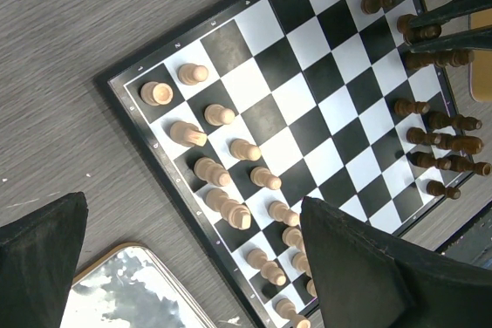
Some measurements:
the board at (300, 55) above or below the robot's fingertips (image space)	Above
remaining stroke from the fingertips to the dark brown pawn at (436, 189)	12.9 centimetres
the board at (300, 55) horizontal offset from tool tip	8.5 centimetres to the right
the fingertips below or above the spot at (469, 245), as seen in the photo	Above
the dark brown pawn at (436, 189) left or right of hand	Right
